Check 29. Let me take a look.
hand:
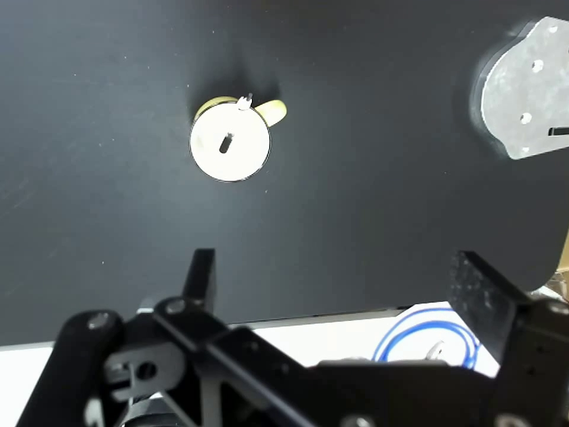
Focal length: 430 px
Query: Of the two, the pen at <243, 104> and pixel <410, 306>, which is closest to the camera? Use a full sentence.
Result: Measured from the camera, the closer of the pen at <243, 104> and pixel <410, 306> is the pen at <243, 104>.
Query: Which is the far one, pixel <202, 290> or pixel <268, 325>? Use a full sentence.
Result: Of the pair pixel <202, 290> and pixel <268, 325>, the one farther out is pixel <268, 325>.
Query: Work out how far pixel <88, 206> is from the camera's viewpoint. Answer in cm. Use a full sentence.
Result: Pixel <88, 206> is at a depth of 58.1 cm.
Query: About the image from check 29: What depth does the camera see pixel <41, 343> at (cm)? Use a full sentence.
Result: The picture puts pixel <41, 343> at a depth of 64.6 cm.
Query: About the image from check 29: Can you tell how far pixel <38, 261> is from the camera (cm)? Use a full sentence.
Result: Measured from the camera, pixel <38, 261> is 59.5 cm away.
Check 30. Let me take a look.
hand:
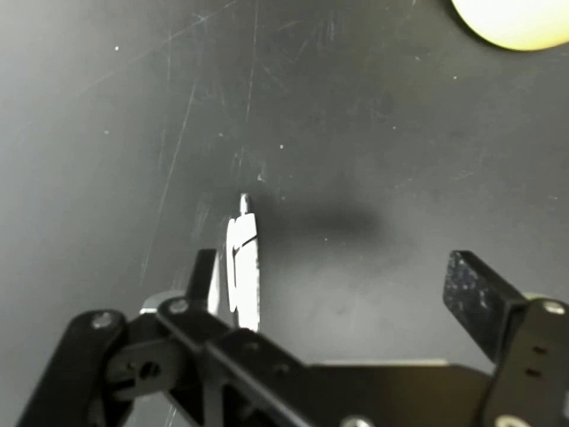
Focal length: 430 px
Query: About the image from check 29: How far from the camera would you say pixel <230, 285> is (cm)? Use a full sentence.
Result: Looking through the camera, pixel <230, 285> is about 67.6 cm away.
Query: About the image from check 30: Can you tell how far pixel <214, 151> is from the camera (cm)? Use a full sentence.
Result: Along the camera's viewing axis, pixel <214, 151> is 20.7 cm out.
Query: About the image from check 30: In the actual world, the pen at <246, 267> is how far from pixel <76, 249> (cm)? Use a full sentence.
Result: From the pen at <246, 267> to pixel <76, 249> it is 8.1 cm.
